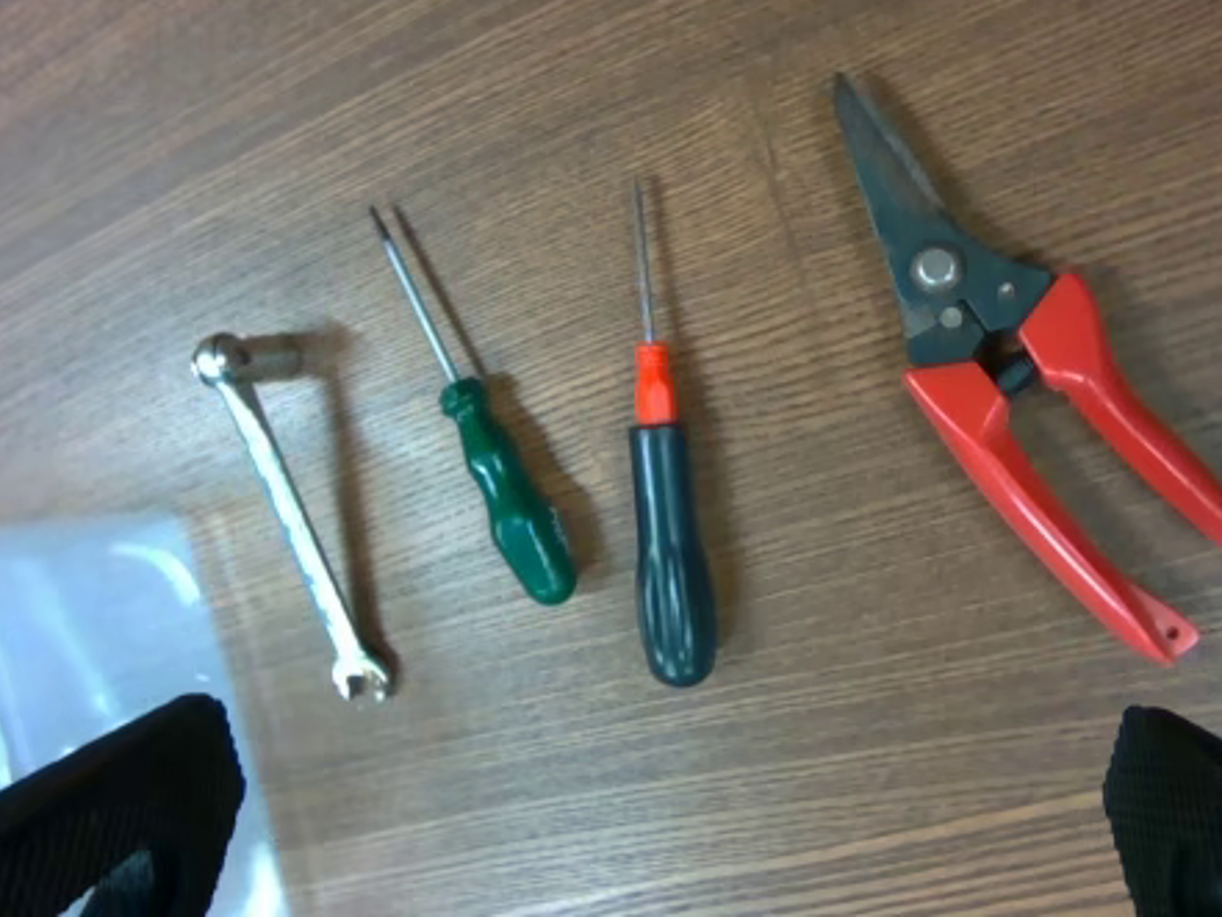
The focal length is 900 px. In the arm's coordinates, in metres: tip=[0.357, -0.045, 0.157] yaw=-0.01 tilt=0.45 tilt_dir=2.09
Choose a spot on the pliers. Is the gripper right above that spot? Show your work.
Pliers: at (1001, 322)
Where the gripper would land: (813, 511)
Gap right in the picture ≈ 0.049 m
Gap up in the picture ≈ 0.053 m
Picture right, in the arm's axes = (cos(yaw), sin(yaw)) = (cos(-0.01), sin(-0.01)) = (1.000, -0.010)
Picture up, in the arm's axes = (-sin(yaw), cos(yaw)) = (0.010, 1.000)
Move = gap right * picture right + gap up * picture up = 0.049 * (1.000, -0.010) + 0.053 * (0.010, 1.000) = (0.050, 0.053) m
New position = tip + move = (0.357, -0.045) + (0.050, 0.053) = (0.407, 0.008) m
Length of the move = sqrt(0.050^2 + 0.053^2) = 0.073 m
Lined up (within 0.02 m)? 0.073 >= 0.02, so no
